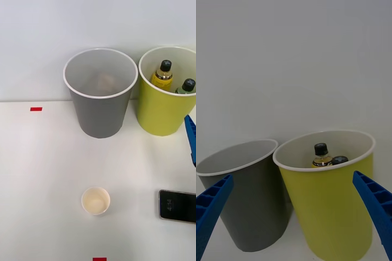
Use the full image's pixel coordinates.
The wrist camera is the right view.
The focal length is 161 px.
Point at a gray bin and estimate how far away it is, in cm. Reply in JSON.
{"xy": [249, 212], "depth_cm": 35.2}
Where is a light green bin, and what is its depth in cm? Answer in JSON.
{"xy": [331, 212], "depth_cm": 27.4}
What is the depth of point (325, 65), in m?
0.371
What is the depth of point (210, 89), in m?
0.508
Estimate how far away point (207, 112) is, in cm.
53.6
